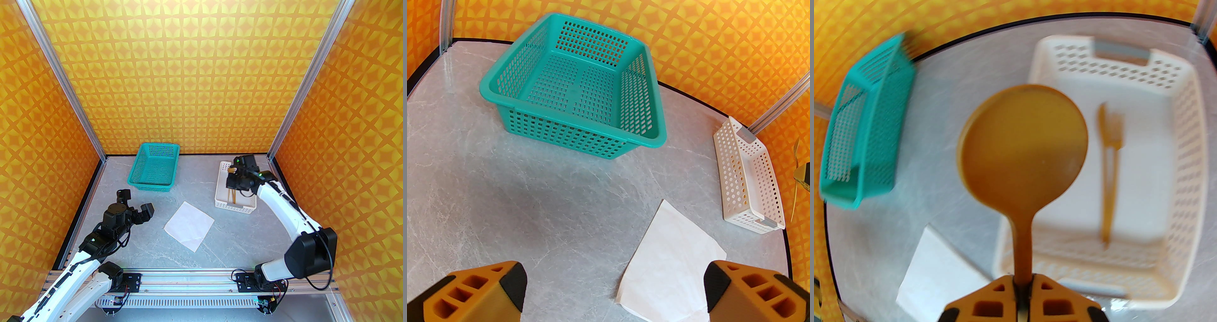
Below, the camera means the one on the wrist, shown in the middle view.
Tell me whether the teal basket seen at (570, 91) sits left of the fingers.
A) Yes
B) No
A
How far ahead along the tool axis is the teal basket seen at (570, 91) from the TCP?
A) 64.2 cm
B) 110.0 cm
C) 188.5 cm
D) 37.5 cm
D
